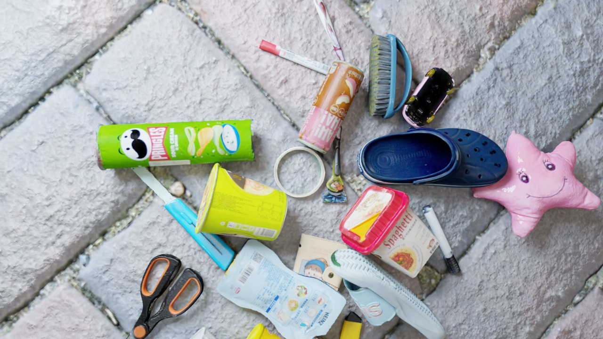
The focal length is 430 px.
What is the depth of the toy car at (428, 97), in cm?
75.4
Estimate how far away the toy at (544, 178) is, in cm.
75.6
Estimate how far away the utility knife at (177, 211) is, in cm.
70.2
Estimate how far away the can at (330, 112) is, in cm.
70.9
